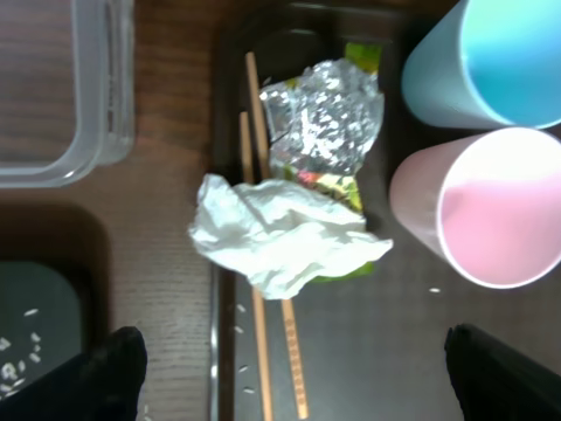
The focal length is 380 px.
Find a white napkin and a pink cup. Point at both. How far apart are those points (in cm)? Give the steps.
White napkin: pixel (275, 232), depth ≈ 20.9 cm
Pink cup: pixel (487, 191), depth ≈ 21.1 cm
Offset across the image ≈ 12.1 cm
Depth offset = 21.1 - 20.9 = 0.2 cm
Distance = √(offset across the image² + depth offset²) = √(12.1² + 0.2²) = 12.1 cm
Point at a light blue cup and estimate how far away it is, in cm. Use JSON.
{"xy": [506, 66], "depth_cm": 22.1}
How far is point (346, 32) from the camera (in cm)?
23.7
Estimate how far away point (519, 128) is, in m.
0.171
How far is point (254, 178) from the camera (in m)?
0.236
